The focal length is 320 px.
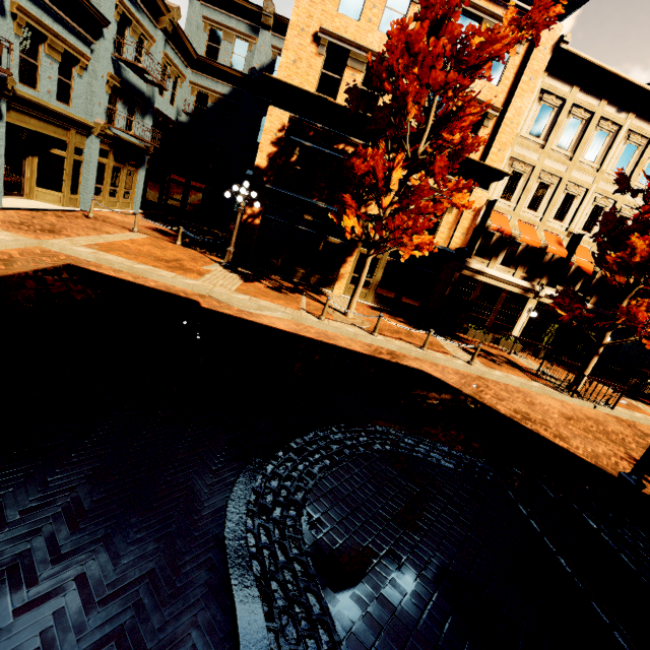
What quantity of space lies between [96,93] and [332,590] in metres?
20.3

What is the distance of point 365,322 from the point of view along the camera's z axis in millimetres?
13172

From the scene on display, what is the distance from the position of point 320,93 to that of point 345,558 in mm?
16667

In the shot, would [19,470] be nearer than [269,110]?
Yes

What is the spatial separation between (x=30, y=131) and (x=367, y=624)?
753 inches

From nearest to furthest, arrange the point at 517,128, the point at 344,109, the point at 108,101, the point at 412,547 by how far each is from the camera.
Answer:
the point at 412,547 < the point at 344,109 < the point at 517,128 < the point at 108,101

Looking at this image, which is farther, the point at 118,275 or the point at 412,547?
the point at 118,275

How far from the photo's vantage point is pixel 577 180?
53.6ft

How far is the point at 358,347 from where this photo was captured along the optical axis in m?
10.4

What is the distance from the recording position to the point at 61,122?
521 inches

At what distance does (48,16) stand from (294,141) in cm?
944

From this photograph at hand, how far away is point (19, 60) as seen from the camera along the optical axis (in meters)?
11.2

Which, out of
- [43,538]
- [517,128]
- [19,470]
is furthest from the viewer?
[517,128]

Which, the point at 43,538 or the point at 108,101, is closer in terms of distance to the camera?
the point at 43,538

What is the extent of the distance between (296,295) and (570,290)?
1167cm

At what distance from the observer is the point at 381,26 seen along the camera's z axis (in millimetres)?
13719

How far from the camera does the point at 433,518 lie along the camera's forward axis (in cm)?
436

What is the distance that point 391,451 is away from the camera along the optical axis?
5.59 m

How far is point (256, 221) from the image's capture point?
15.5 metres

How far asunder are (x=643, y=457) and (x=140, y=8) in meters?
25.5

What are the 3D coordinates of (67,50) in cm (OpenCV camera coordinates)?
(-1000, -1067, 1262)

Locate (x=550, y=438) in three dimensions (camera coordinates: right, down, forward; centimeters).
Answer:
(594, 298, 855)

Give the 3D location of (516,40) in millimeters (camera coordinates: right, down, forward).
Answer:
(5725, -8519, 9719)
